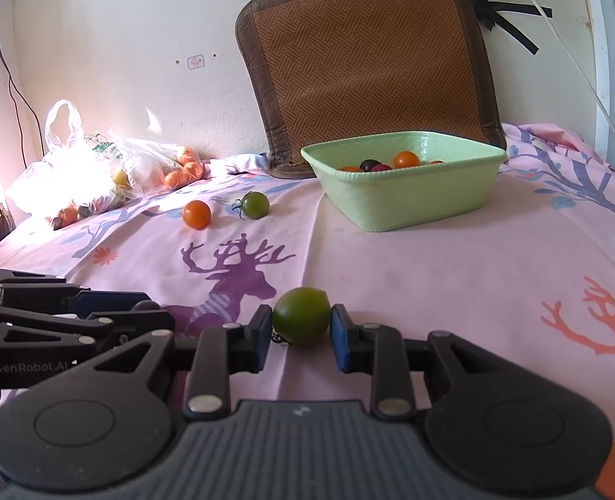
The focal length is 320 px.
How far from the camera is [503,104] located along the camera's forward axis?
1.369ft

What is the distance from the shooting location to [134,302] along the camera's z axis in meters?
0.171

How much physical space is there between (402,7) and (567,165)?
1.079 feet

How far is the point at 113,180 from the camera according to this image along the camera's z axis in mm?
467

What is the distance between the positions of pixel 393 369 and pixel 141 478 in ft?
0.193

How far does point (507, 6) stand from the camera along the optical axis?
326 millimetres

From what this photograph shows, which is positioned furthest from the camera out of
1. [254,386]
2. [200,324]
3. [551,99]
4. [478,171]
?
[551,99]

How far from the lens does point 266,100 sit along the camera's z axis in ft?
1.574

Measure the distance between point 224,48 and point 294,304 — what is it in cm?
49.6

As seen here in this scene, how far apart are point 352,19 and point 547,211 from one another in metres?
0.377

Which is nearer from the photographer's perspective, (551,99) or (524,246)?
(524,246)

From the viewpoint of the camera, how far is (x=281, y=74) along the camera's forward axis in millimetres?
453

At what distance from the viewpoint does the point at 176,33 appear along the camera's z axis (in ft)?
1.444

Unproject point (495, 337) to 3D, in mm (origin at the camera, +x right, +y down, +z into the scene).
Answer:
(96, 45, 139)

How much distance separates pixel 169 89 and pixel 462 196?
0.526 m

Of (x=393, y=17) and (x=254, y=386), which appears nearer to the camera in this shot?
(x=254, y=386)

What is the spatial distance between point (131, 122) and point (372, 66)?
0.473m

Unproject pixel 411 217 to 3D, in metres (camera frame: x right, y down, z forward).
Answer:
(0.082, -0.025, 0.244)

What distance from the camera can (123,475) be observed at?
0.034m

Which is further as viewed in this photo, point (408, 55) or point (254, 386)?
point (408, 55)

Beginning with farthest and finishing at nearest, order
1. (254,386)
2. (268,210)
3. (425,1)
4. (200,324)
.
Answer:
(425,1) > (268,210) > (200,324) > (254,386)

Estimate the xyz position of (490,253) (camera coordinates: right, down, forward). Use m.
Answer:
(0.129, 0.003, 0.200)

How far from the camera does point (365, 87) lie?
0.434m
